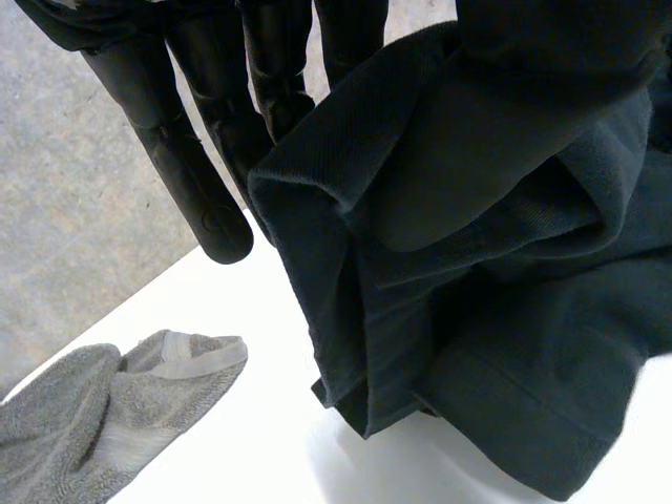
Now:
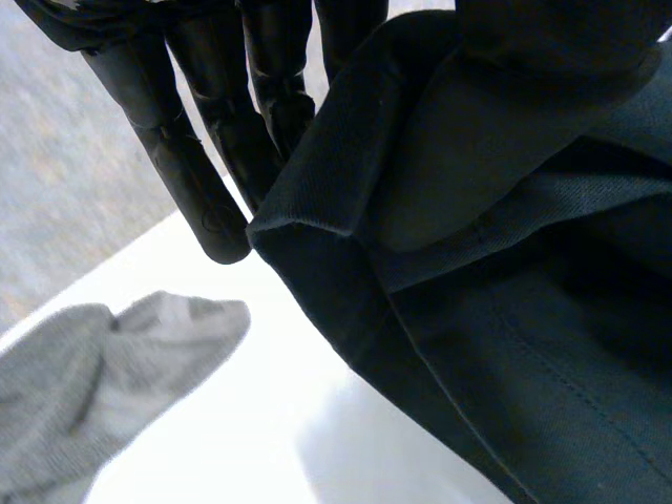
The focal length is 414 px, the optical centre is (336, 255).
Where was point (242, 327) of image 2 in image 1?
[238, 362]
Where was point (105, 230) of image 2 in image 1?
[118, 275]
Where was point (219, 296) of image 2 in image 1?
[218, 333]
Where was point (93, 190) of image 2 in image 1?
[107, 238]
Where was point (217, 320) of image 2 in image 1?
[215, 356]
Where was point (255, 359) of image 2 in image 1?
[250, 392]
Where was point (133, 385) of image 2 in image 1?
[138, 422]
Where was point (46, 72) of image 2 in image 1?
[65, 134]
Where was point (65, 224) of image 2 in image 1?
[81, 270]
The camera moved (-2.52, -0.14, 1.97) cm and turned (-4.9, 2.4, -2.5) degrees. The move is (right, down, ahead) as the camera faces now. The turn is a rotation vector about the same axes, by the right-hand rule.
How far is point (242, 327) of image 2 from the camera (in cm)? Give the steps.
In image 1: (238, 362)
Lens distortion: small
With the camera's turn undone = (238, 362) rotated by (4.9, -2.4, 2.5) degrees = (218, 321)
Parallax in x = 218 − 242 = -24 px
Pixels from centre = 218 − 336 = -118 px
Depth = (focal length × move right − pixels from centre × move ahead) / parallax = (414 × (-2.52) − (-118) × 1.97) / (-24) = (-1043.28 − (-232.46)) / (-24) = -810.82 / (-24) = 33.8 cm
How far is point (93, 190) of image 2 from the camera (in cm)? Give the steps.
In image 1: (107, 238)
Lens distortion: small
With the camera's turn undone = (107, 238) rotated by (4.9, -2.4, 2.5) degrees = (84, 191)
Parallax in x = 84 − 93 = -9 px, too small to triangulate
Depth by eye ≈ 57.9 cm
